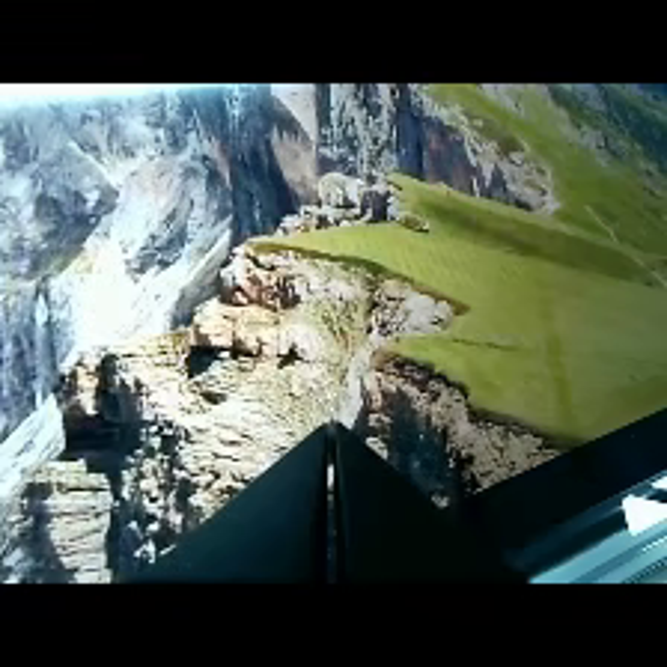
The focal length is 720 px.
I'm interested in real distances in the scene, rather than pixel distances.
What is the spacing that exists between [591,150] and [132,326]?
33.1cm

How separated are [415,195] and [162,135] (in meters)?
0.153

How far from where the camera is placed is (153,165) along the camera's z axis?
37.0 cm

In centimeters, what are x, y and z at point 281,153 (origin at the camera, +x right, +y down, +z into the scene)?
(-1.7, -10.7, 39.8)

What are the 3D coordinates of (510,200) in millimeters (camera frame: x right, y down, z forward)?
(128, -93, 460)

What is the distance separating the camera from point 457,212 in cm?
44.3

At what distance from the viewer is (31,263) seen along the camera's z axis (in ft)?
1.135

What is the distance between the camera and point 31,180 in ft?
1.138

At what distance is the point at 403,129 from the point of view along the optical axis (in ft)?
1.409

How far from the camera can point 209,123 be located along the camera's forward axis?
0.382 meters

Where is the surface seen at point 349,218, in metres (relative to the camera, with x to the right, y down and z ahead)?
(0.022, -0.073, 0.415)

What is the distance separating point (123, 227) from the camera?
364mm

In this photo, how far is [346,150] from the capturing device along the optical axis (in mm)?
414

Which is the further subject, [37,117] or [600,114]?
[600,114]

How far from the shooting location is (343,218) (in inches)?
16.26

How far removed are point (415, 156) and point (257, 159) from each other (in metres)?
0.101

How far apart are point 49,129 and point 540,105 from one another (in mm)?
309

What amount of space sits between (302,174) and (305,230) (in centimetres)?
3.2

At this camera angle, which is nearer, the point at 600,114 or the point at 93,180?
the point at 93,180

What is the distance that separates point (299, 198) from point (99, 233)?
0.112 m
